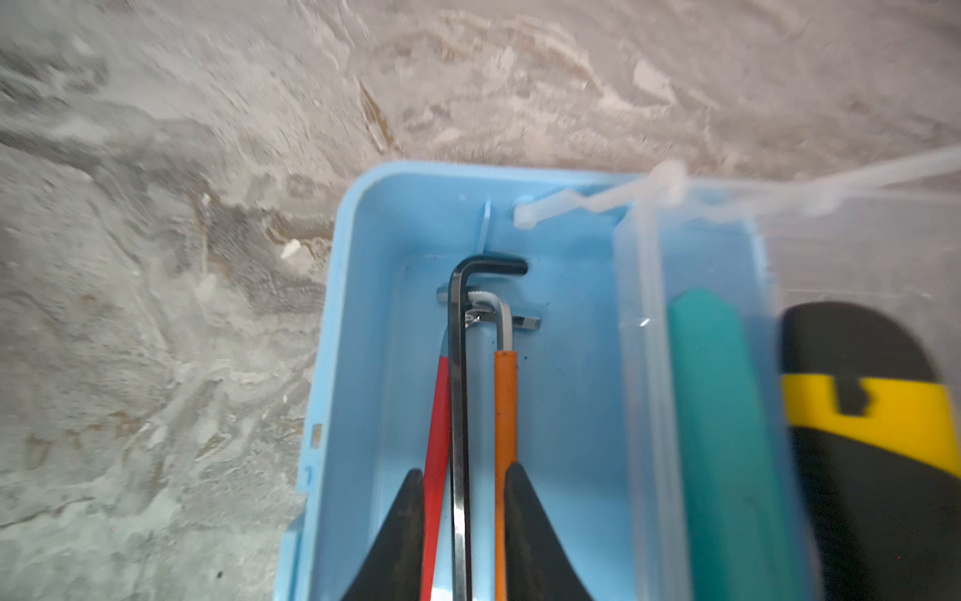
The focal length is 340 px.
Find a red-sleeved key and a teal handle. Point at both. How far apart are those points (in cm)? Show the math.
Red-sleeved key: at (437, 416), depth ≈ 16.5 cm
Teal handle: at (712, 416), depth ≈ 9.5 cm
Difference across the image ≈ 8.6 cm
Depth difference = 16.5 - 9.5 = 7.0 cm
Straight-line distance = sqrt(difference across the image^2 + depth difference^2) = sqrt(8.6^2 + 7.0^2) = 11.1 cm
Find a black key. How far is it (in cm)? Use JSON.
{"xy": [457, 364], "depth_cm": 16.6}
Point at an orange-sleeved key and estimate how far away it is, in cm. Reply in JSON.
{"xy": [506, 406], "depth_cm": 16.0}
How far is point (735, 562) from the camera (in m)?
0.09
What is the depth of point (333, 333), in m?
0.11
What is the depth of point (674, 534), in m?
0.09
